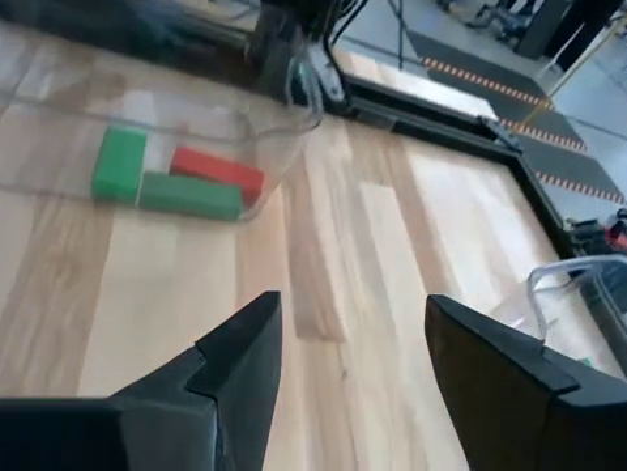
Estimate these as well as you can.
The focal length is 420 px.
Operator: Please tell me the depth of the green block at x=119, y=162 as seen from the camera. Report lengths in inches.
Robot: About 12.4 in from the camera.
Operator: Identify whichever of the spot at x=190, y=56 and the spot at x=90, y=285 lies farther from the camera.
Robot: The farther one is the spot at x=190, y=56.
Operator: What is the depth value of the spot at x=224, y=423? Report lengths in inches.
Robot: 2.5 in from the camera.
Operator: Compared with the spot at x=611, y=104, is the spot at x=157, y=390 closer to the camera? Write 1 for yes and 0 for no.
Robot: 1
